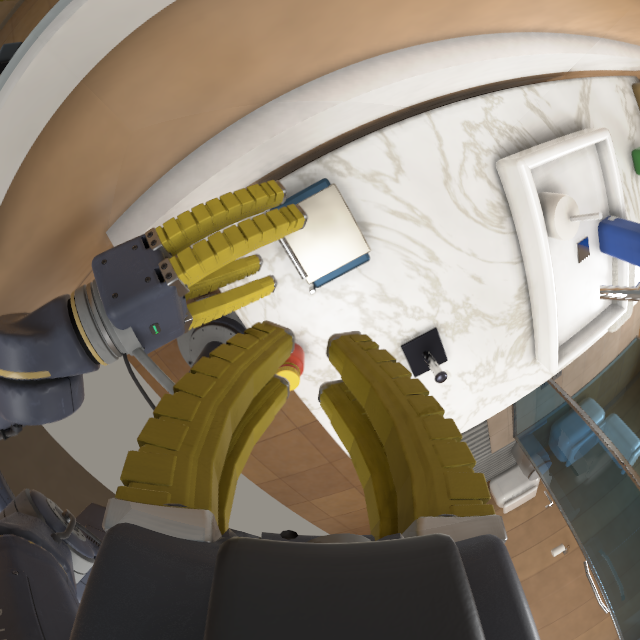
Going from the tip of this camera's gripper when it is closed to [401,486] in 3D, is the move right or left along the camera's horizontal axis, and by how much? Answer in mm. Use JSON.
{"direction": "right", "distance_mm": 31}

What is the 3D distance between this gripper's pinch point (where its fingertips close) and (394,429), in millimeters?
69

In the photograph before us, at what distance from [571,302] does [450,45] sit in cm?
65.8

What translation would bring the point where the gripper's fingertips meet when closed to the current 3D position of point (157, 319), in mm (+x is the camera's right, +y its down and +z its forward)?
(-108, -26, 30)

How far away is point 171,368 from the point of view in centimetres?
150.8

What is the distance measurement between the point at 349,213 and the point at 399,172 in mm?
137

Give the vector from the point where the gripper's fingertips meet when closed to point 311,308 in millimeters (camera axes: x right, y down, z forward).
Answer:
(-10, -48, 404)

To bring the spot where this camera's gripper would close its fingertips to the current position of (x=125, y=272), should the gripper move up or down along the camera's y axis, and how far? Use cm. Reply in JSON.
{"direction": "up", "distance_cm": 5.5}

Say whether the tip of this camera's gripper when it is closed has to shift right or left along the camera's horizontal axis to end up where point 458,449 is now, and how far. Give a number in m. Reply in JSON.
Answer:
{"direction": "right", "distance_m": 0.049}

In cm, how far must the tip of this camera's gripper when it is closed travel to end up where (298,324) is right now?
41.9

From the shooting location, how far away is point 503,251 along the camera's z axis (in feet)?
1.66

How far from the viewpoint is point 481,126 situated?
395 millimetres

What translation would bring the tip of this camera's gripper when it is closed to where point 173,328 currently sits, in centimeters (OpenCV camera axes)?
(-11.2, -1.8, 5.9)

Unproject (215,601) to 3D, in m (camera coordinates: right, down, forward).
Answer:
(-0.011, 0.030, 0.017)

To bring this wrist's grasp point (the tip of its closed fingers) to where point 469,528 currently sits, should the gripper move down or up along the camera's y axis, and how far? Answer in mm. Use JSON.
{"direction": "down", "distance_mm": 24}

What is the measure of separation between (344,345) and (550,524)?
3.34m

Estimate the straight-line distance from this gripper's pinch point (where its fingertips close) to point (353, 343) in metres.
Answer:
0.03

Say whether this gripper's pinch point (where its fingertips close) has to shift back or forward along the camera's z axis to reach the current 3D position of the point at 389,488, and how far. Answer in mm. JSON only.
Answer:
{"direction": "back", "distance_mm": 55}

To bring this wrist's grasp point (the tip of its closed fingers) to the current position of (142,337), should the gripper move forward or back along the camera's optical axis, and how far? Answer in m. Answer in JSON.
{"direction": "forward", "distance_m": 0.035}

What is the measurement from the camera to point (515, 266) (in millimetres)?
519
